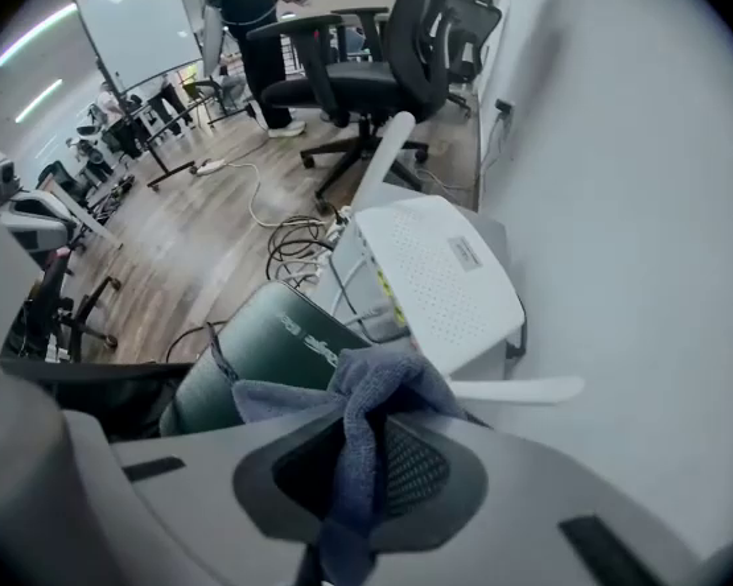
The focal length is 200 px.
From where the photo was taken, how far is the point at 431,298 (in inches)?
6.41

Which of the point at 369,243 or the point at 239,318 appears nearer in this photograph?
the point at 239,318

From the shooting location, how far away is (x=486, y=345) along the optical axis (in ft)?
0.487

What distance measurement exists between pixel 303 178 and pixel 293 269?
56.2cm

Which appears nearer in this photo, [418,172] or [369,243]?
[369,243]

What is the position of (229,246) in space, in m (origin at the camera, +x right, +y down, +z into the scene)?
(-0.585, -0.207, 0.749)

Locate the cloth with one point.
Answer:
(369,417)

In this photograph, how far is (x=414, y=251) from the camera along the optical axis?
0.181m

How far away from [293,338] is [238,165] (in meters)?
1.515

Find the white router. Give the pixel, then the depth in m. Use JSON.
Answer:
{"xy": [435, 279], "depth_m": 0.170}

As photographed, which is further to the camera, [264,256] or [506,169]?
[264,256]

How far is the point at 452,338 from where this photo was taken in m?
0.150

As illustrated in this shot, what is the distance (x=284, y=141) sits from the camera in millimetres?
1167

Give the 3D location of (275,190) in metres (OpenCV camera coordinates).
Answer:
(-0.451, -0.515, 0.893)

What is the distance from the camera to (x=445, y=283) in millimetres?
169

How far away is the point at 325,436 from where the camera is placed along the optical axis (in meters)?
0.072

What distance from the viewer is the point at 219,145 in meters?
1.295

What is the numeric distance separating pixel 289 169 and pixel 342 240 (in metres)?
1.049

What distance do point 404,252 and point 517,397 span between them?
0.467 feet
